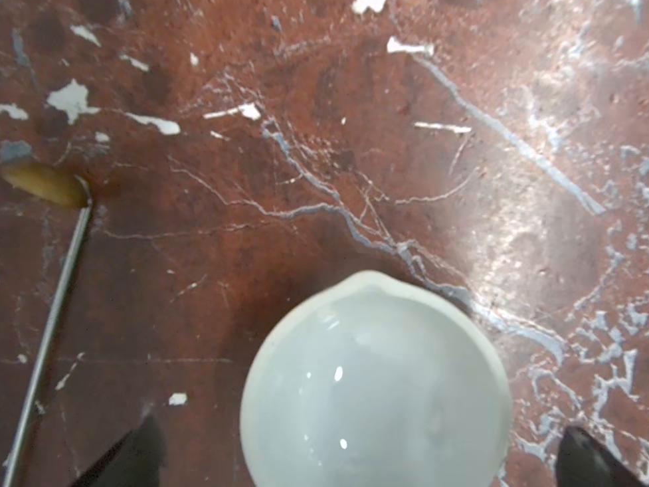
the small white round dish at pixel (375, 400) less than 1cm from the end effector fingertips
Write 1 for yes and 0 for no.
0
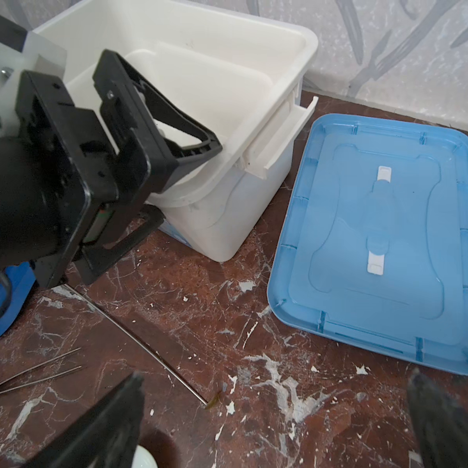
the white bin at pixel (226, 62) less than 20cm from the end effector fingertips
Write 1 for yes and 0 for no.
0
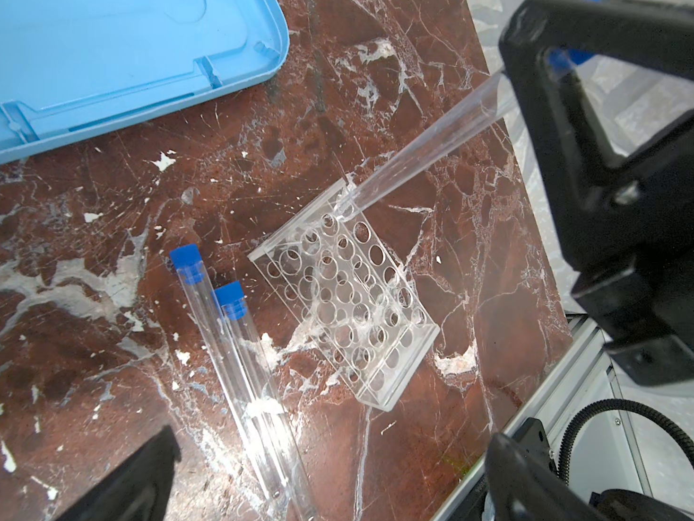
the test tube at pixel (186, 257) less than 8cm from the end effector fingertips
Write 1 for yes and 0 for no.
0
